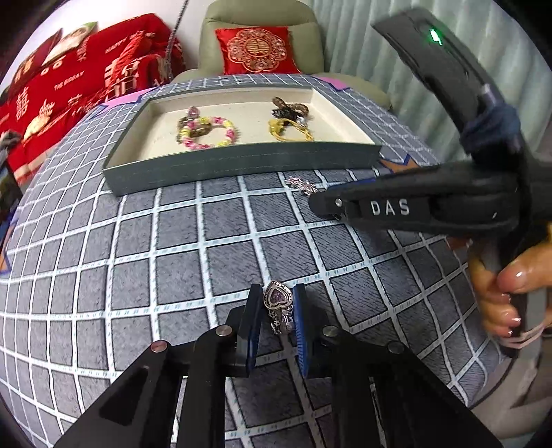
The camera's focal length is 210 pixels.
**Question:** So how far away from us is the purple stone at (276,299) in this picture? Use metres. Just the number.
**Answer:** 0.124

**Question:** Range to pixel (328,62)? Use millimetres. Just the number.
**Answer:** 1055

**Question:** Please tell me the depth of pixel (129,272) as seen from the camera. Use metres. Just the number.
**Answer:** 0.128

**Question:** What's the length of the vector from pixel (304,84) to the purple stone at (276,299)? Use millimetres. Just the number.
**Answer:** 536

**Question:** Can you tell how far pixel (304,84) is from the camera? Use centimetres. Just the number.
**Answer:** 44.3

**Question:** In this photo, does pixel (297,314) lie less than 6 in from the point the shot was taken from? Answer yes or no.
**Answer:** Yes.

